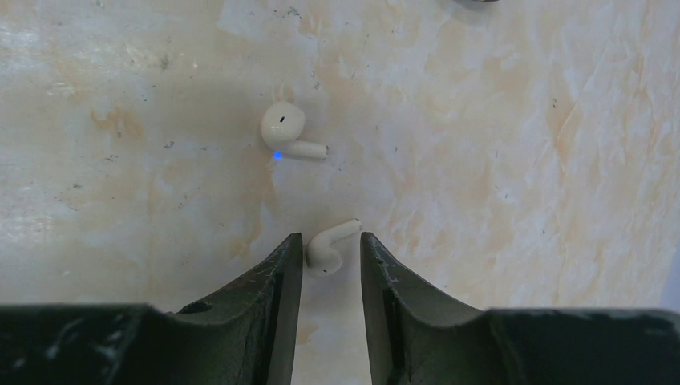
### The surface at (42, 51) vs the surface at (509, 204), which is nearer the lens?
The surface at (42, 51)

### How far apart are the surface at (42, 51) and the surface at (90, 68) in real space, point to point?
Approximately 0.012 meters

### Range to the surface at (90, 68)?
Approximately 0.106 meters

